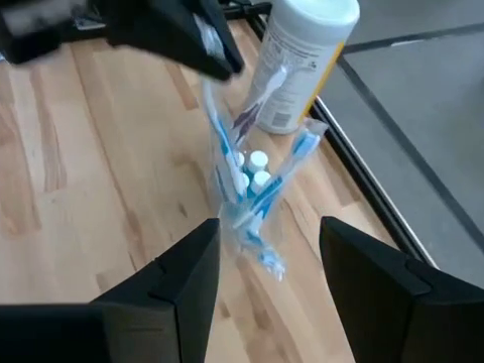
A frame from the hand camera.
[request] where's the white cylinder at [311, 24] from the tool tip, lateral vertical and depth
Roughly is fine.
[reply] 66 mm to the right, 90 mm up, 326 mm forward
